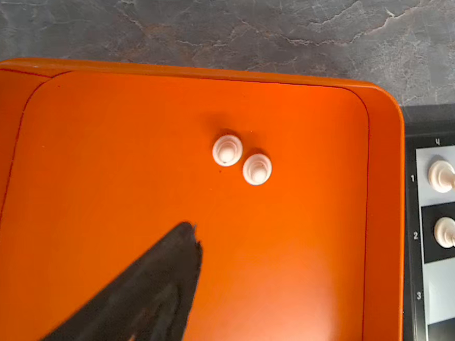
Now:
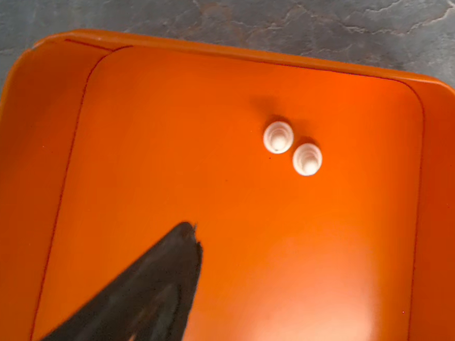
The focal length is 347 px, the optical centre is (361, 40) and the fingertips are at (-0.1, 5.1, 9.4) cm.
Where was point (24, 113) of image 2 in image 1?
out of view
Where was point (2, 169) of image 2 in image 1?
out of view
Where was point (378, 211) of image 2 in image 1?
[330, 213]
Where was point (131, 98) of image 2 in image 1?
[73, 123]
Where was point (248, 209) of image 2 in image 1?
[200, 223]
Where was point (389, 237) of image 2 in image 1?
[341, 236]
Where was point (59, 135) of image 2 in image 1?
out of view
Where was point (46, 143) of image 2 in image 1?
out of view
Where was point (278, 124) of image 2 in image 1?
[227, 137]
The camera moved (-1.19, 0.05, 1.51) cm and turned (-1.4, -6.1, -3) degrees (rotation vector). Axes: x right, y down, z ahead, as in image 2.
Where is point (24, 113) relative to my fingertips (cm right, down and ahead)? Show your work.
Same point in image 1: out of view, so can't triangulate
Depth by eye: about 12.9 cm
Right of the camera: about -12.6 cm
Down from the camera: about 2.5 cm
Offset = (right, down, depth) - fingertips = (-12.6, 2.5, 12.9) - (-0.1, 5.1, 9.4) = (-12.5, -2.6, 3.5) cm
Between the fingers? no
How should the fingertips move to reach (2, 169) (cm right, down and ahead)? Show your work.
Same point in image 1: out of view, so can't triangulate
Depth by eye: about 12.2 cm
Right of the camera: about -12.7 cm
Down from the camera: about 4.2 cm
Offset = (right, down, depth) - fingertips = (-12.7, 4.2, 12.2) - (-0.1, 5.1, 9.4) = (-12.6, -0.9, 2.8) cm
Between the fingers? no
